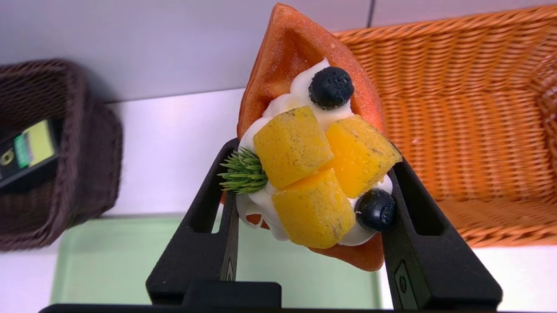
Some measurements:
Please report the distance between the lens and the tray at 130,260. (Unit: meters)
0.341 m
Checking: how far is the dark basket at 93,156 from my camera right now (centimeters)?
32.0 cm
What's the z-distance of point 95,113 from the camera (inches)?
12.9 in
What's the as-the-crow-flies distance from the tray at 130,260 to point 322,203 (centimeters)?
34.0 cm
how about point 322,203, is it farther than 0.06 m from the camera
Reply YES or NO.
YES
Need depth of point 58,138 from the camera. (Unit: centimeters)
35.7 cm
